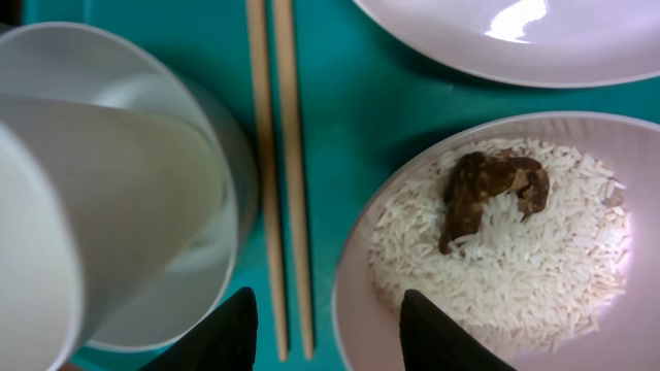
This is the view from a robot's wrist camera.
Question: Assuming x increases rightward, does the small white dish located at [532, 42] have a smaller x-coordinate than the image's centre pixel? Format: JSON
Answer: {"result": "no"}

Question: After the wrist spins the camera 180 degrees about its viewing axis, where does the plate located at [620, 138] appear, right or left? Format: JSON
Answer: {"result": "left"}

